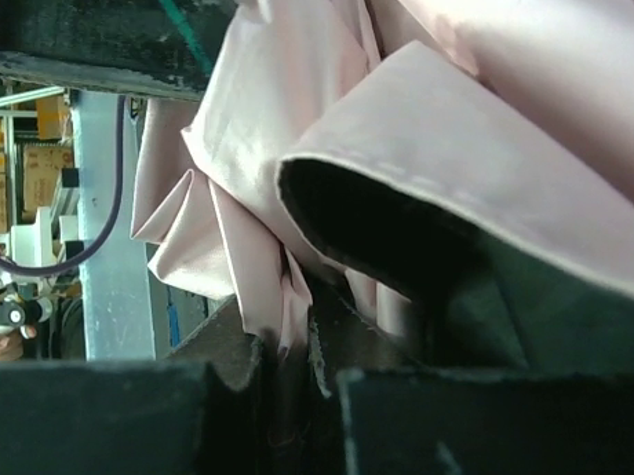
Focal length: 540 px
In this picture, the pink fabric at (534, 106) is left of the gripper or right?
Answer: right
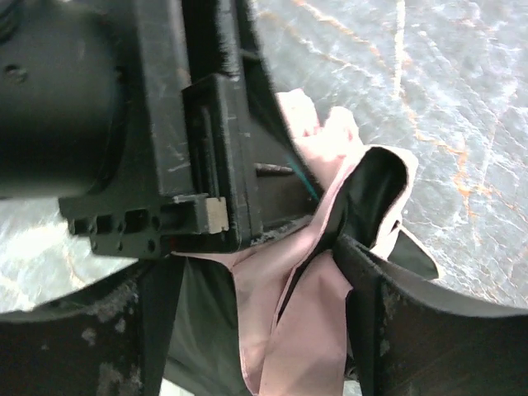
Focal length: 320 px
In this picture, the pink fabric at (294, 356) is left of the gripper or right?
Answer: right
